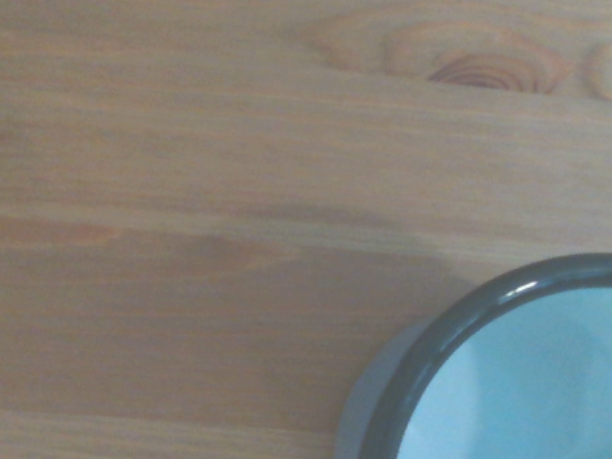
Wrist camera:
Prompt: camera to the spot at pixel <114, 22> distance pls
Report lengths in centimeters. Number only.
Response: 24.2

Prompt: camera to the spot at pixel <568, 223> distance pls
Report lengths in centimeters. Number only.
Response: 24.7

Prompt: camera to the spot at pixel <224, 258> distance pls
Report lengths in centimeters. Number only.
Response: 23.7

